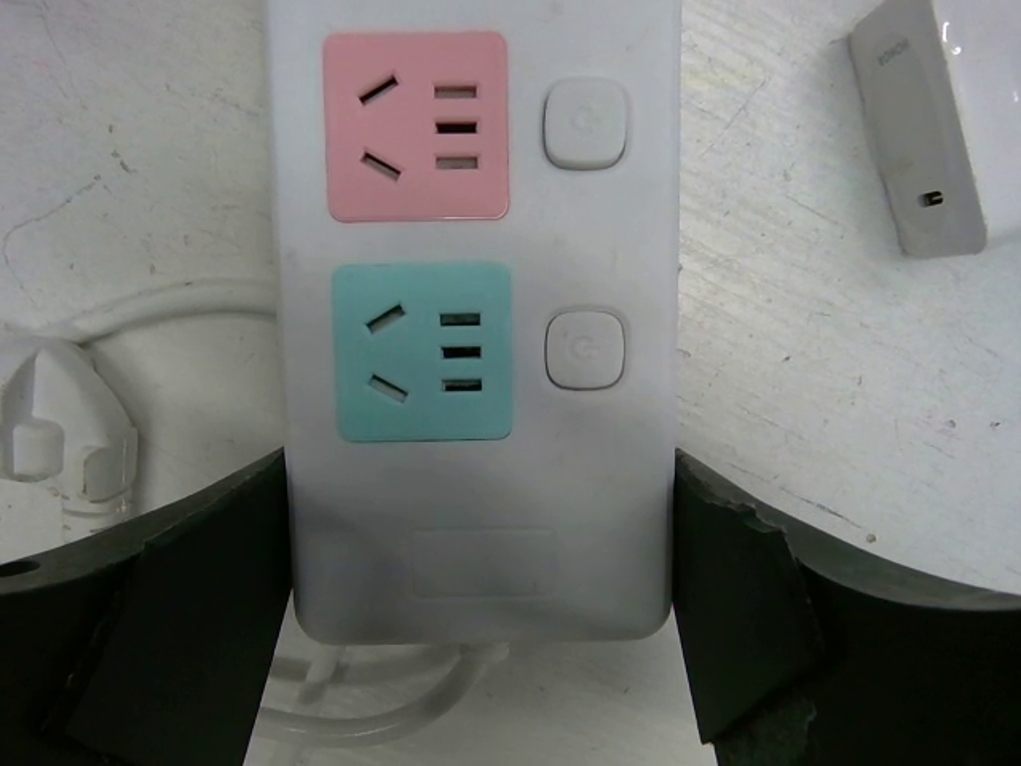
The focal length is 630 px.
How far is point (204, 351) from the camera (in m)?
0.16
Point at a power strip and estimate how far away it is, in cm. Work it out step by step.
Position in the image: (476, 158)
Edges: (281, 321), (675, 321)
Size in pixels = 675 - 281 = 394 px
Real size ≈ 7.6 cm
Depth = focal length × real size / size in pixels = 630 × 7.6 / 394 = 12.2 cm
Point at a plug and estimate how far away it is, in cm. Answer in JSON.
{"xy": [937, 63], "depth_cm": 11.9}
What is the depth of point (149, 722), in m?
0.08
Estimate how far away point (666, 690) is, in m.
0.17
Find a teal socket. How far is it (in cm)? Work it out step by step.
Position in the image: (423, 331)
Edges: (422, 266), (425, 441)
Size in pixels = √((425 - 422)² + (441 - 266)²) = 175 px
Real size ≈ 3.3 cm
Depth = focal length × real size / size in pixels = 630 × 3.3 / 175 = 11.9 cm
